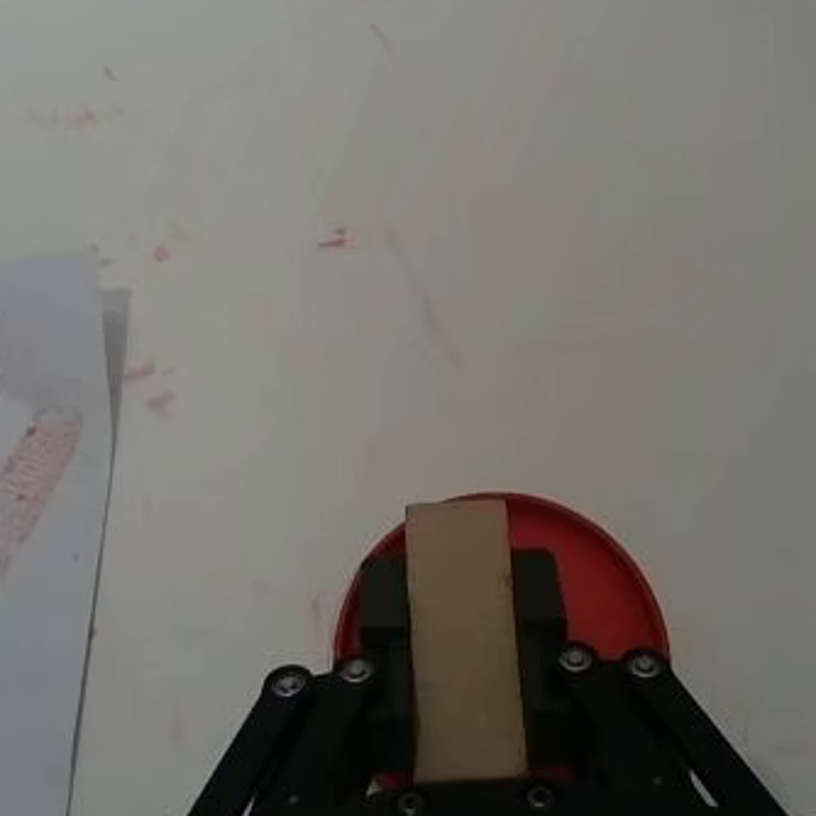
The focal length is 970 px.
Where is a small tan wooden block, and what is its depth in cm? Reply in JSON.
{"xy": [455, 543], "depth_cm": 16.1}
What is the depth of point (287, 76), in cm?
27.0
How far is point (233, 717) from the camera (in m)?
0.191
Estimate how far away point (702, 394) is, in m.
0.230
